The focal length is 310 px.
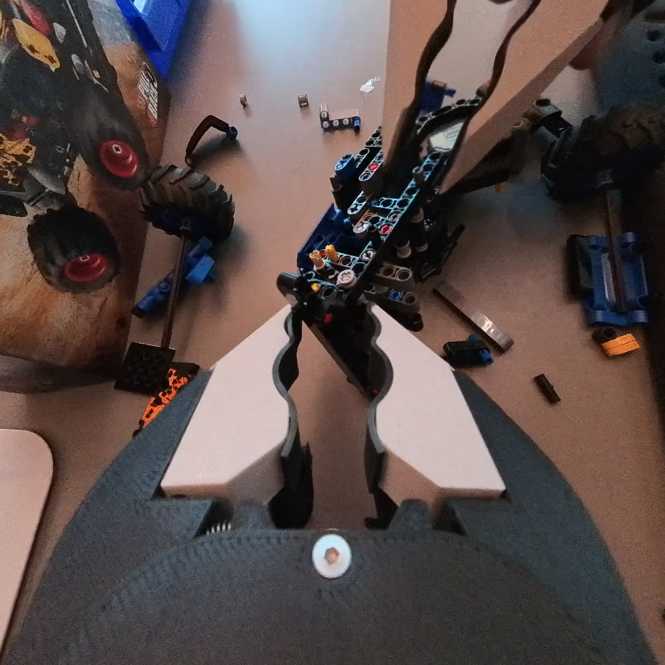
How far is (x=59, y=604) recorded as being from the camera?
0.046 metres

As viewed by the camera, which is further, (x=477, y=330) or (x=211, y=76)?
(x=211, y=76)

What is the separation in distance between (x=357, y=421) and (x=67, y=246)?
189 millimetres

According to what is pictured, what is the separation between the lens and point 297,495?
0.168 meters

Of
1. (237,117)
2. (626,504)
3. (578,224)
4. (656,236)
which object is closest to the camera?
(626,504)

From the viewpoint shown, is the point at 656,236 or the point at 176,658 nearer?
the point at 176,658

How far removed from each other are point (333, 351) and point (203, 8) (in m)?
0.408

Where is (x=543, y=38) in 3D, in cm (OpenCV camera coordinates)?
(6.8, -9.4, 10.2)

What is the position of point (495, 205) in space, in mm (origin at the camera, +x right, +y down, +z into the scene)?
(110, -85, 211)

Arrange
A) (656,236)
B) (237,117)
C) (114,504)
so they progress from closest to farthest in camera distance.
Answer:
(114,504), (656,236), (237,117)

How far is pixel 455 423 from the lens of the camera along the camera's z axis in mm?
76

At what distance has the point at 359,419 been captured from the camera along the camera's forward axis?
0.584 ft

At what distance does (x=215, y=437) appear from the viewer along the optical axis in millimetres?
73

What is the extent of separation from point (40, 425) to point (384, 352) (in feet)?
0.779

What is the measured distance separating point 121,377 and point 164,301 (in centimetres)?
5.7

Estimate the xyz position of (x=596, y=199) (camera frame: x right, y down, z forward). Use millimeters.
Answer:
(171, -85, 202)

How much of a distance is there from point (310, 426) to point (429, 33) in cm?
17.9

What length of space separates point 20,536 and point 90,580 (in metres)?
0.207

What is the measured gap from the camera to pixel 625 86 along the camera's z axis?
210 mm

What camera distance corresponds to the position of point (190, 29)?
0.318 meters

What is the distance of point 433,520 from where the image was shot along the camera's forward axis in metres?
0.064

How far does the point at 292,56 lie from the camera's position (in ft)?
0.936

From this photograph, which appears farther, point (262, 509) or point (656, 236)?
point (656, 236)
